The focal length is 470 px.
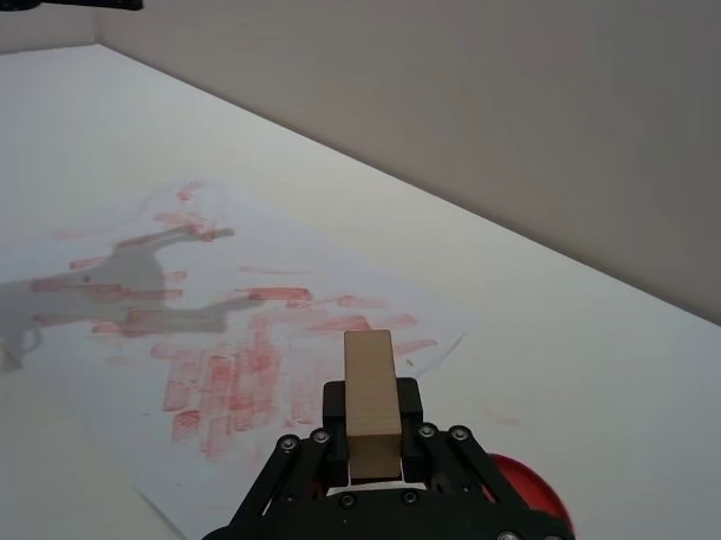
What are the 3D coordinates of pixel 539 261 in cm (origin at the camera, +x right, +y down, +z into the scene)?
(14.0, -0.6, 36.2)

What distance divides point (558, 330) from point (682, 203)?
12.7 cm

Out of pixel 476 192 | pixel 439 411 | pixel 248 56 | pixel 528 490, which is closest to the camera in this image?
pixel 528 490

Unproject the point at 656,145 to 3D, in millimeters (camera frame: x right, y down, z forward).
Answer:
(202, -85, 314)

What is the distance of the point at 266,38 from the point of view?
1.611 ft

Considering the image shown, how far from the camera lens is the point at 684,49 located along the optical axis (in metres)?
0.286

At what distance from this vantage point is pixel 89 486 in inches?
7.82

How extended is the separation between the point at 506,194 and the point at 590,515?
0.256 metres

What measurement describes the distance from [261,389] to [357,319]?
7.7 centimetres

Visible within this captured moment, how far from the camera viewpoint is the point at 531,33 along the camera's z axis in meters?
0.334

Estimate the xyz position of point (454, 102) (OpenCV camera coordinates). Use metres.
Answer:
(0.079, -0.141, 0.389)

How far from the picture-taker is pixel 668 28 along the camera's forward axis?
28.8cm

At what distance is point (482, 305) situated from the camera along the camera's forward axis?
317 millimetres

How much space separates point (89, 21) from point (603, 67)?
727 millimetres

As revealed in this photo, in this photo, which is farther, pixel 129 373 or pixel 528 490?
pixel 129 373

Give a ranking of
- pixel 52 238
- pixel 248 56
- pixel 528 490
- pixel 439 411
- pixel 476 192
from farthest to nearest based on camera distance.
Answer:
pixel 248 56, pixel 476 192, pixel 52 238, pixel 439 411, pixel 528 490

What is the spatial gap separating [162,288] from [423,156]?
25.5cm

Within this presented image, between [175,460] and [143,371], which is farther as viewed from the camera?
[143,371]

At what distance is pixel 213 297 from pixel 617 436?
0.817ft

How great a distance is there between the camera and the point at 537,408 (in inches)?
10.00

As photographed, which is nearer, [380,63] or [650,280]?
[650,280]

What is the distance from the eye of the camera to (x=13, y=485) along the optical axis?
0.645 feet

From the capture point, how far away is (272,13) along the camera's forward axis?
0.474 meters
